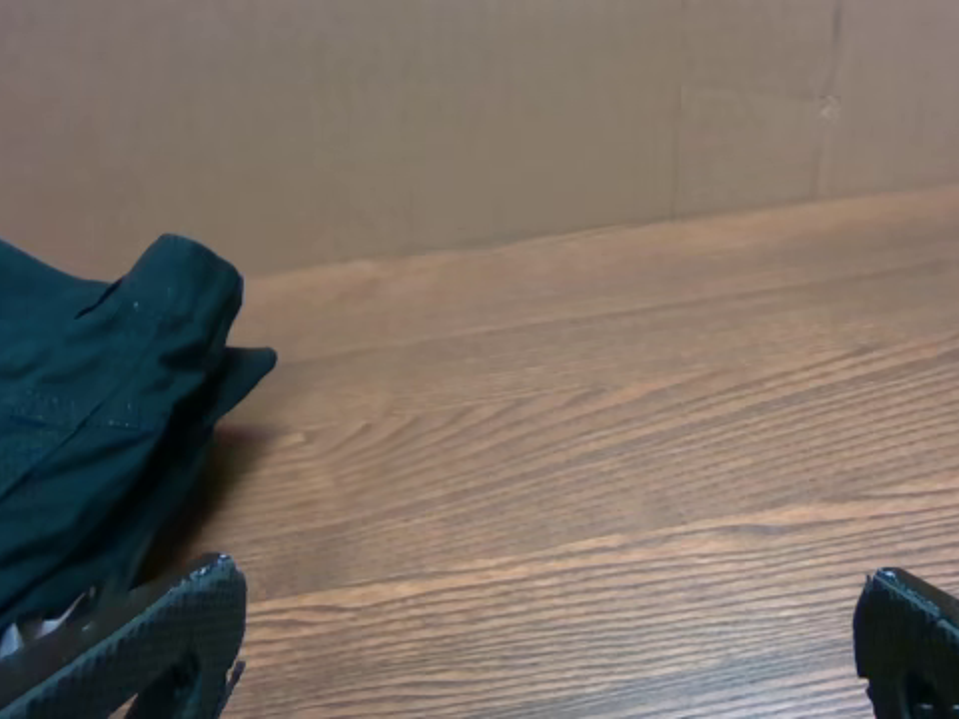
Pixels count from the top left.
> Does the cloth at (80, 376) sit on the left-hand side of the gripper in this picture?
Yep
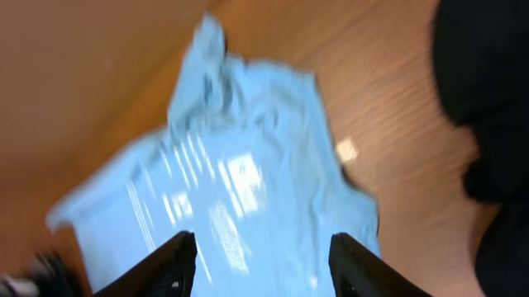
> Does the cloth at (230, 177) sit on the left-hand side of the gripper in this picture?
Yep
